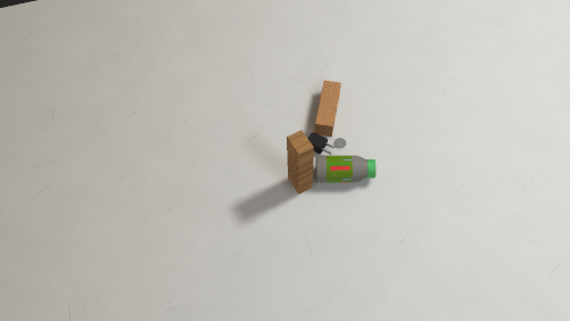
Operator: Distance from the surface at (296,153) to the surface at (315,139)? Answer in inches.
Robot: 5.4
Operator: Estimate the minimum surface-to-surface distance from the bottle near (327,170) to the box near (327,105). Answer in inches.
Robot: 2.1
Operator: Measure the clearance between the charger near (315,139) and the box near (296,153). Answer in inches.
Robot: 1.6
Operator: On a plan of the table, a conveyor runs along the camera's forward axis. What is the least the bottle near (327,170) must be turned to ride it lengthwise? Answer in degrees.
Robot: 88
